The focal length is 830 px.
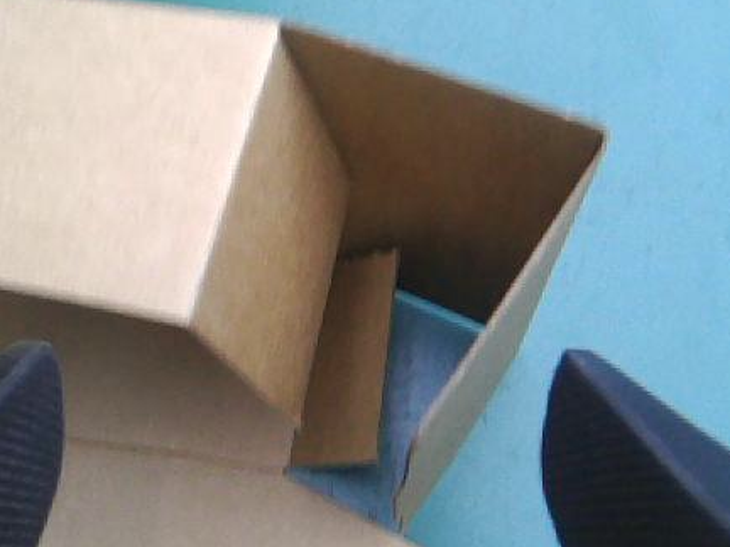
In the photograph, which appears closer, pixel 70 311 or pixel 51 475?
pixel 51 475

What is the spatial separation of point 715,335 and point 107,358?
0.29 meters

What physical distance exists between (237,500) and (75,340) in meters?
0.11

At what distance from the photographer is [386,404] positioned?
0.40 meters

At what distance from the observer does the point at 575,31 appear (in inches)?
18.21

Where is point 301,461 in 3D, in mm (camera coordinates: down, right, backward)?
(83, -29, -382)

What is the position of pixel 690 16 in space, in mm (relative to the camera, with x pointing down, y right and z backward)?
(-141, 177, -463)

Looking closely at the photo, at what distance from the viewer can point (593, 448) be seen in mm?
109

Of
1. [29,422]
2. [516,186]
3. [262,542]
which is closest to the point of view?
[29,422]

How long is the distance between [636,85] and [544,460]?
1.208 feet

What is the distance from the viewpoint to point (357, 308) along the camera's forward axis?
37.2cm

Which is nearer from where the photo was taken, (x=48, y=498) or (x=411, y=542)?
(x=48, y=498)

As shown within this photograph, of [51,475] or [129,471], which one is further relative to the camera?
[129,471]

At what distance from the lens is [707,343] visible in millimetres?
410

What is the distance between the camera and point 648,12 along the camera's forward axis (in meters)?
0.47

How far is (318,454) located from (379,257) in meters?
0.09

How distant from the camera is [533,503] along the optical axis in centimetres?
39.0

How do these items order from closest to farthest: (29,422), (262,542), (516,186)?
(29,422)
(516,186)
(262,542)

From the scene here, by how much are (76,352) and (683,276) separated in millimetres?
297

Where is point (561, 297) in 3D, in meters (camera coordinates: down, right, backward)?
(0.011, 0.094, -0.418)

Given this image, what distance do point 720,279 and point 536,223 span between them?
16.6cm

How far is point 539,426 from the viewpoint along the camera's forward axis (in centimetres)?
40.0

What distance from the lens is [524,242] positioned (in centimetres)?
31.2
